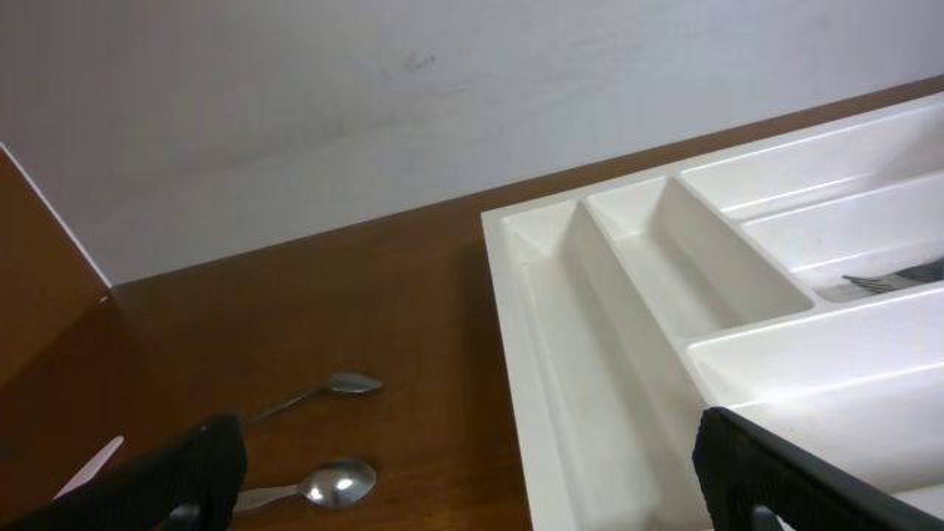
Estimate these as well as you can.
From the camera's view, does the white container at column 680, row 304 sit to the right or to the left of the spoon at column 339, row 484? right
relative to the spoon at column 339, row 484, is the white container at column 680, row 304 down or up in the photo up
